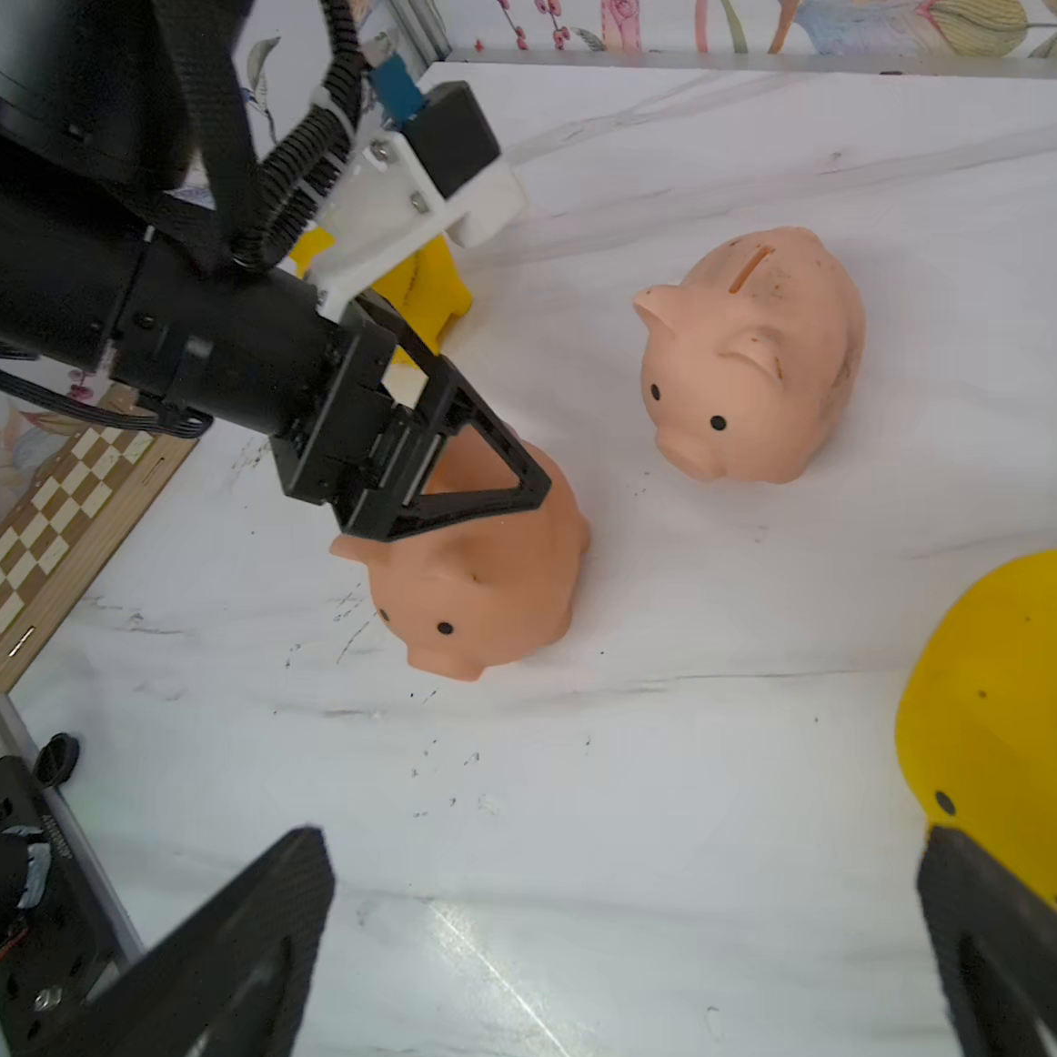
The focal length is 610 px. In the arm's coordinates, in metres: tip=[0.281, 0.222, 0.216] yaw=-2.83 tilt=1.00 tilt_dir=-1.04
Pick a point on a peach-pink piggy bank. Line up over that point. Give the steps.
Peach-pink piggy bank: at (471, 585)
Spot straight below the gripper: (774, 879)
Gap right in the image ~ -0.099 m
Gap up in the image ~ 0.098 m
Image right, in the arm's axes = (cos(yaw), sin(yaw)) = (cos(-2.83), sin(-2.83)) = (-0.952, -0.307)
Image up, in the arm's axes = (-sin(yaw), cos(yaw)) = (0.307, -0.952)
Move = gap right * image right + gap up * image up = -0.099 * (-0.952, -0.307) + 0.098 * (0.307, -0.952) = (0.124, -0.063) m
Goal = tip + move = (0.281, 0.222) + (0.124, -0.063) = (0.405, 0.159) m
Length of the move = sqrt(0.124**2 + (-0.063)**2) = 0.139 m
Already lined up (within 0.02 m)? 0.139 >= 0.02, so no
